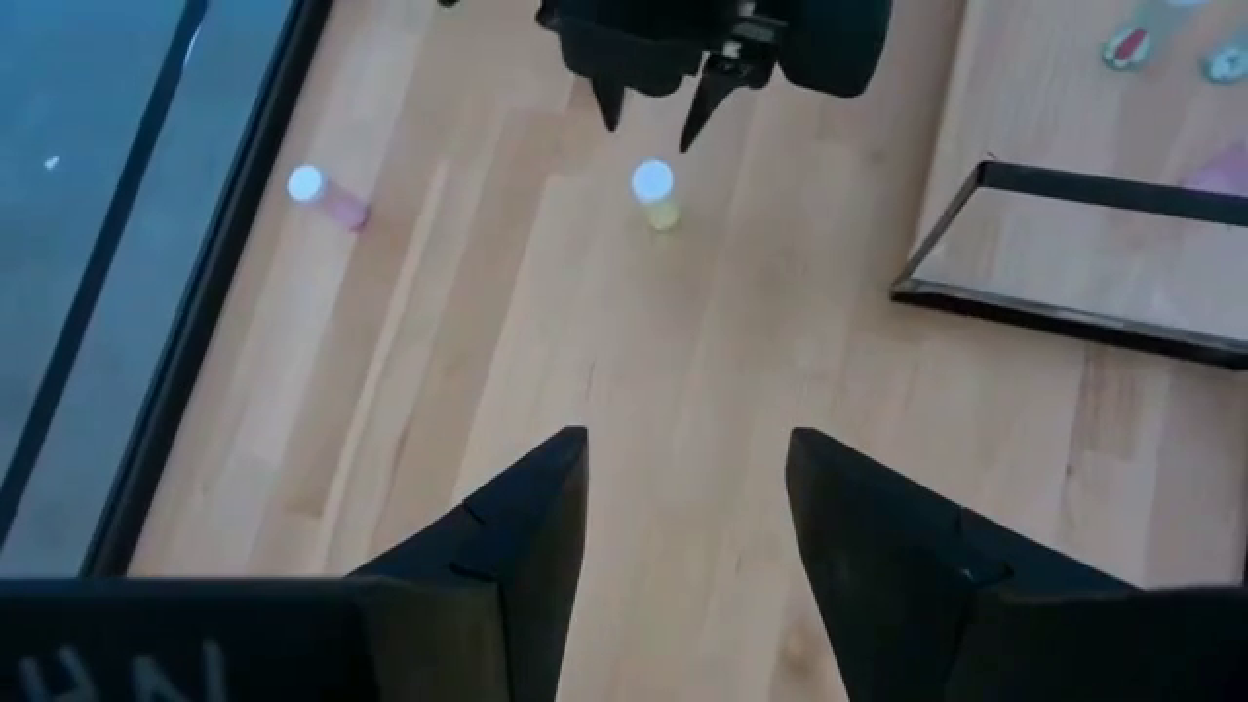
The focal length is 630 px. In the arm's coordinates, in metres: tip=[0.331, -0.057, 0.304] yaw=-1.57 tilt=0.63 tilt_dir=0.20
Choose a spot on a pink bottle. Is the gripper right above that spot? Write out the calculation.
Pink bottle: pixel (324, 195)
Spot straight below the gripper: (718, 512)
Error right in the picture ≈ -0.270 m
Error up in the picture ≈ 0.221 m
Picture right, in the arm's axes = (cos(yaw), sin(yaw)) = (cos(-1.57), sin(-1.57)) = (0.001, -1.000)
Picture up, in the arm's axes = (-sin(yaw), cos(yaw)) = (1.000, 0.001)
Move = error right × picture right + error up × picture up = -0.270 × (0.001, -1.000) + 0.221 × (1.000, 0.001) = (0.221, 0.270) m
Target = tip + move = (0.331, -0.057) + (0.221, 0.270) = (0.552, 0.213) m
Length of the move = √(0.221² + 0.270²) = 0.349 m
Lined up (within 0.02 m)? 0.349 ≥ 0.02, so no
